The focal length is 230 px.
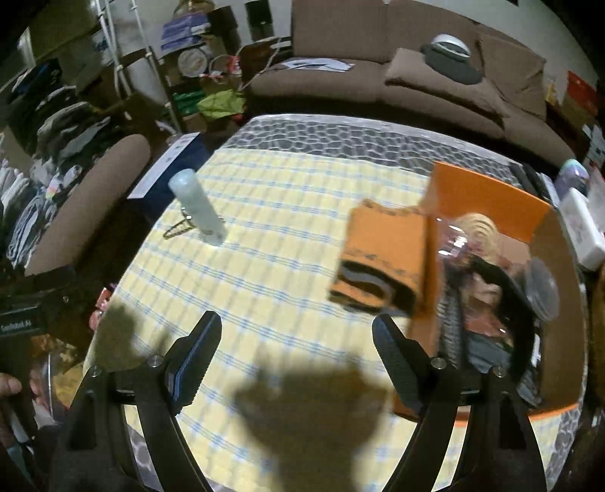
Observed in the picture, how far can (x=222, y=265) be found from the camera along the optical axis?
300mm

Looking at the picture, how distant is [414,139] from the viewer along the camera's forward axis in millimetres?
432

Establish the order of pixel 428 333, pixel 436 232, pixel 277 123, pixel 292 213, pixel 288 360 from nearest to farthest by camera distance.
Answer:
pixel 428 333, pixel 436 232, pixel 288 360, pixel 292 213, pixel 277 123

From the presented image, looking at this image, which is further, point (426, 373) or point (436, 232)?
point (436, 232)

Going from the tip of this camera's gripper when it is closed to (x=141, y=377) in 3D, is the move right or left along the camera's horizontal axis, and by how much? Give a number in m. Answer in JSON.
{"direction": "left", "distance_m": 0.056}

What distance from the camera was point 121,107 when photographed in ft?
1.806

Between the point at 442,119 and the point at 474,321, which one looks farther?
the point at 442,119

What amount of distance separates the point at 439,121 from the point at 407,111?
0.144m

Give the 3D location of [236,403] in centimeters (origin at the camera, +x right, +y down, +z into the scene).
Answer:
(-6.4, 16.0, 20.3)

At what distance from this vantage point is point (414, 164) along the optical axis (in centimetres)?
38.4

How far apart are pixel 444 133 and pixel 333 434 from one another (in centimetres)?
107.1

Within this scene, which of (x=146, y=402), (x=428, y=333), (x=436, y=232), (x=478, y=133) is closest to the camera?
(x=146, y=402)

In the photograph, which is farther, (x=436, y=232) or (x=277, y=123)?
(x=277, y=123)

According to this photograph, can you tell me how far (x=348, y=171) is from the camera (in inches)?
14.87

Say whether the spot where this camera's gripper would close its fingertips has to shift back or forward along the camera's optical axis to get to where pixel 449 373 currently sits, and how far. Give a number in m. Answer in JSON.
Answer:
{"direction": "back", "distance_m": 0.067}

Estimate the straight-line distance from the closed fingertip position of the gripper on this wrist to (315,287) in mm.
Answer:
140

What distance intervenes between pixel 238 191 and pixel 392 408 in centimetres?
38.3

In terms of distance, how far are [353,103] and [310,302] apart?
0.921m

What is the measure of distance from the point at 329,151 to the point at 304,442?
1.506 ft

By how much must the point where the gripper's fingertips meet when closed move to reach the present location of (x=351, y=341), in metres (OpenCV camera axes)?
(0.056, 0.058, 0.099)

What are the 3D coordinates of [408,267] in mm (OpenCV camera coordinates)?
(106, 15, 205)

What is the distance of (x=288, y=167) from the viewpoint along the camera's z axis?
0.402m

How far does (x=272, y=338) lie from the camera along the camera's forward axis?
0.240 meters

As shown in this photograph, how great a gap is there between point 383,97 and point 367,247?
876 millimetres

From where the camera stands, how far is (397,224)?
0.246 m

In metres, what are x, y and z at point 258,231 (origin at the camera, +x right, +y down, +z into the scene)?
(-0.055, -0.028, 0.324)

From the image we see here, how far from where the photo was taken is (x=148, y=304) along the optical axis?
0.913 ft
